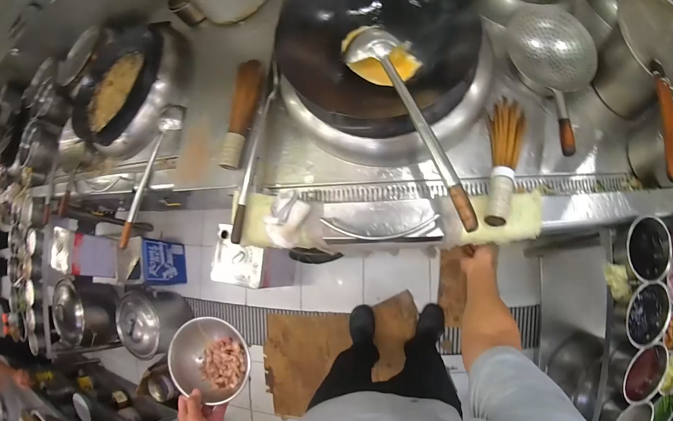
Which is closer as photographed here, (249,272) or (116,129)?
(116,129)

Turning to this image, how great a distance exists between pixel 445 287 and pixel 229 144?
3.697ft

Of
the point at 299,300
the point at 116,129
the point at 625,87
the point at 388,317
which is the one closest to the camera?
the point at 625,87

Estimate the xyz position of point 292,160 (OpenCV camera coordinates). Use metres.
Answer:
(-0.114, -0.128, 0.825)

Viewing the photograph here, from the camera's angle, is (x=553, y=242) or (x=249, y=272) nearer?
(x=553, y=242)

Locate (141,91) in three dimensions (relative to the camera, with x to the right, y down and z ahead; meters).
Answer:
(-0.695, -0.402, 0.936)

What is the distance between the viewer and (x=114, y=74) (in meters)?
0.985

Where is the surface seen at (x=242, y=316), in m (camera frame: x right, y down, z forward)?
(-0.530, 0.597, 1.692)

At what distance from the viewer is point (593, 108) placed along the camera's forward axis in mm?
628

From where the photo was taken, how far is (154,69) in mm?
932

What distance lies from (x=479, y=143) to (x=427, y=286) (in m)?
0.918

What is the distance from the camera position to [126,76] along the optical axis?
3.076 feet

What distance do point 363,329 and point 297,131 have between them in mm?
1011

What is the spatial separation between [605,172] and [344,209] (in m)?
0.684

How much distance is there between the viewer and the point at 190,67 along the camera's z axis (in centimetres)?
101.6

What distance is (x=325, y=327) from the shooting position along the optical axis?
5.029ft

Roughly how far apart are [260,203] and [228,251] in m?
0.611

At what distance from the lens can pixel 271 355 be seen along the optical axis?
5.263ft

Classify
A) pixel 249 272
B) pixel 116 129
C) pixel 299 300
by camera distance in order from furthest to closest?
pixel 299 300 > pixel 249 272 > pixel 116 129

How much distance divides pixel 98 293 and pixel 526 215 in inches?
98.32

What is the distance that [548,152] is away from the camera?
2.170 ft

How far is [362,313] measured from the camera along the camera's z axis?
58.33 inches

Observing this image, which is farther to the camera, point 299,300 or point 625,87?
point 299,300
